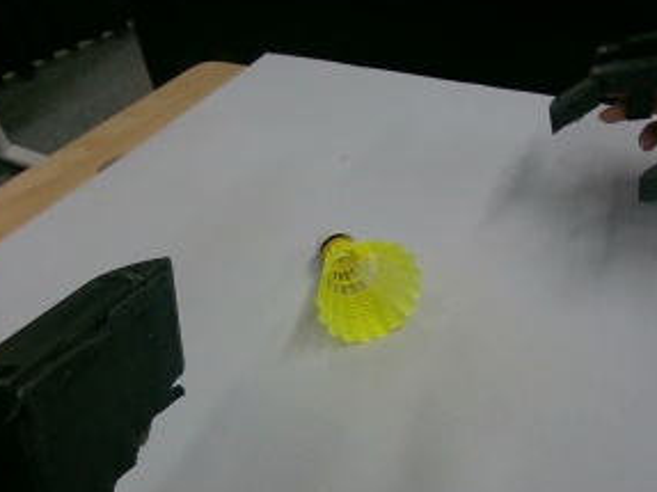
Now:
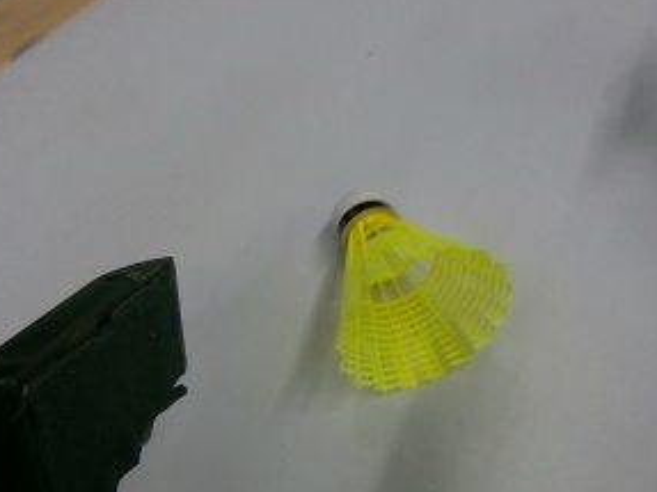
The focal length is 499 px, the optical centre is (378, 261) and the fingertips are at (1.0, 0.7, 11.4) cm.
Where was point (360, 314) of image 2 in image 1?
[332, 300]
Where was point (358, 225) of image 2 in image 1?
[330, 248]
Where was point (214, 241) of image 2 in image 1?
[233, 269]
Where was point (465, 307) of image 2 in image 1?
[396, 291]
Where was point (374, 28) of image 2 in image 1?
[346, 140]
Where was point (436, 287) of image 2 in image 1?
[381, 282]
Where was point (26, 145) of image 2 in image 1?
[111, 218]
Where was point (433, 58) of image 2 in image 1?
[385, 156]
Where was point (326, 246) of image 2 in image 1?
[312, 267]
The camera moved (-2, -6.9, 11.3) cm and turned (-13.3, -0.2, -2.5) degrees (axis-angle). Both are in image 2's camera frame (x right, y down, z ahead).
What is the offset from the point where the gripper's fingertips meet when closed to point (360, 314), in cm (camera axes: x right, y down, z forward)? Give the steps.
In image 1: (332, 300)
Lens distortion: small
Corrected for the turn = (332, 300) rotated by (13.3, 0.2, 2.5) degrees = (334, 181)
Shift in y = 181 − 314 = -133 px
Pixels from centre = 181 − 261 = -80 px
Depth = (focal length × move down − pixels from centre × move ahead) ÷ shift = (499 × (-6.9) − (-80) × 11.3) ÷ (-133) = (-3443.1 − (-904)) ÷ (-133) = -2539.1 ÷ (-133) = 19.1 cm
Right of the camera = (x − centre x) × depth ÷ focal length = (360 − 378) × 19.1 ÷ 499 = -0.7 cm
Down from the camera = (y − centre y) × depth ÷ focal length = (314 − 261) × 19.1 ÷ 499 = 2.0 cm
Offset = (right, down, depth) − fingertips = (-0.7, 2.0, 19.1) − (1.0, 0.7, 11.4) = (-1.7, 1.3, 7.7) cm
Would the fingertips close on that exact spot? no
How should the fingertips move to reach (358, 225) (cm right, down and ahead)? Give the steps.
In image 1: (330, 248)
Lens distortion: small
Corrected for the turn = (330, 248) rotated by (13.3, 0.2, 2.5) degrees = (333, 127)
Shift in y = 127 − 225 = -98 px
Pixels from centre = 127 − 261 = -134 px
Depth = (focal length × move down − pixels from centre × move ahead) ÷ shift = (499 × (-6.9) − (-134) × 11.3) ÷ (-98) = (-3443.1 − (-1514.2)) ÷ (-98) = -1928.9 ÷ (-98) = 19.7 cm
Right of the camera = (x − centre x) × depth ÷ focal length = (358 − 378) × 19.7 ÷ 499 = -0.8 cm
Down from the camera = (y − centre y) × depth ÷ focal length = (225 − 261) × 19.7 ÷ 499 = -1.4 cm
Offset = (right, down, depth) − fingertips = (-0.8, -1.4, 19.7) − (1.0, 0.7, 11.4) = (-1.8, -2.1, 8.3) cm
Would the fingertips close on that exact spot? no
